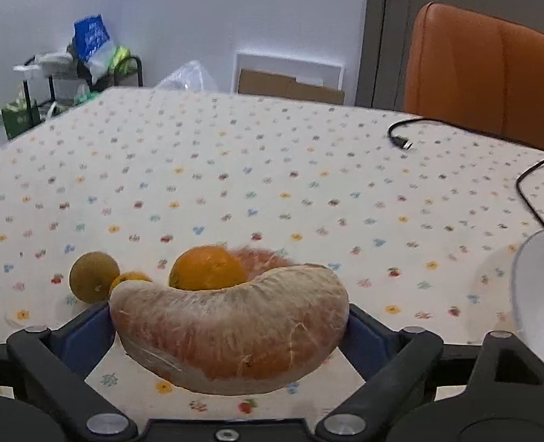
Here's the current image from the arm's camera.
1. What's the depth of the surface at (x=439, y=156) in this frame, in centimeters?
39.1 cm
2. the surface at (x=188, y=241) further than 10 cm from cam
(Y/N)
Y
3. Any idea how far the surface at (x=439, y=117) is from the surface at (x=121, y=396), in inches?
19.9 in
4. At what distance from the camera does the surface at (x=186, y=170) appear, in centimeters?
32.7 cm
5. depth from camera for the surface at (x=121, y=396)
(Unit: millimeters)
156 mm
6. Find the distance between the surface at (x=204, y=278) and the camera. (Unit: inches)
7.0 in
